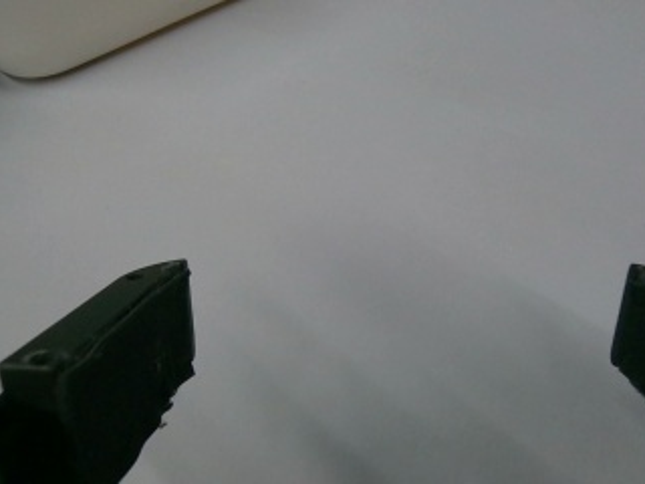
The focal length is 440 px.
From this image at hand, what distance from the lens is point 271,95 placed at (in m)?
0.25

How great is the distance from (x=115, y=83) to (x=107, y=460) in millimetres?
270

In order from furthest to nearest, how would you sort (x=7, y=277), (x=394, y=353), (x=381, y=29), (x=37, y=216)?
(x=381, y=29)
(x=37, y=216)
(x=7, y=277)
(x=394, y=353)

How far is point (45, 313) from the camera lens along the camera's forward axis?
0.17m

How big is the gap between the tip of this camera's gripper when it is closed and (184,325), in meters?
0.05

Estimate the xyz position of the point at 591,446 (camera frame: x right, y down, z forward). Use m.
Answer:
(0.074, 0.056, 0.113)

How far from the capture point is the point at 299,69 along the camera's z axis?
10.46 inches

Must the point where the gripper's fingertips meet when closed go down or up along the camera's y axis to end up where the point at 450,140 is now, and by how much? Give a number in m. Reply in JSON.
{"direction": "up", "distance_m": 0.055}

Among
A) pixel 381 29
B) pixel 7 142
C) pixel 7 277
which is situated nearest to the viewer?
pixel 7 277

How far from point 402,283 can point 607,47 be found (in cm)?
20.1

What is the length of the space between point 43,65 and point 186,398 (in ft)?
0.81

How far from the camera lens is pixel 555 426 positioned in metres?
0.12

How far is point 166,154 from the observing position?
0.747 ft

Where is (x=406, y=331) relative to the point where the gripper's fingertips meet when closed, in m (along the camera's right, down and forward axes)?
(0.010, 0.023, 0.033)

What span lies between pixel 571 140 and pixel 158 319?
193 millimetres

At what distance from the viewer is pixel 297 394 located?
5.38 inches

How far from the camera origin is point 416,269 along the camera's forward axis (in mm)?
160

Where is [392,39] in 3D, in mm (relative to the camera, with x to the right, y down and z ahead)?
(45, -129, 275)

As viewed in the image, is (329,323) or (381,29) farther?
(381,29)

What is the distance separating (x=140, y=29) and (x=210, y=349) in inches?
9.85

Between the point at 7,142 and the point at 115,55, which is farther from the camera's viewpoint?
the point at 115,55

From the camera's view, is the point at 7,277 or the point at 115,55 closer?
the point at 7,277

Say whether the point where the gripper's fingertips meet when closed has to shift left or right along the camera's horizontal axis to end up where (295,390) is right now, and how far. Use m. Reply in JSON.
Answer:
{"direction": "left", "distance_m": 0.026}

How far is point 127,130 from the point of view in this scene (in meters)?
0.25

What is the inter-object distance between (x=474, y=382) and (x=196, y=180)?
0.493ft

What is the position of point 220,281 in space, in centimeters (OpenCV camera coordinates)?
(-3.8, 1.5, 17.0)

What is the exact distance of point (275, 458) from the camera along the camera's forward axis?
126mm
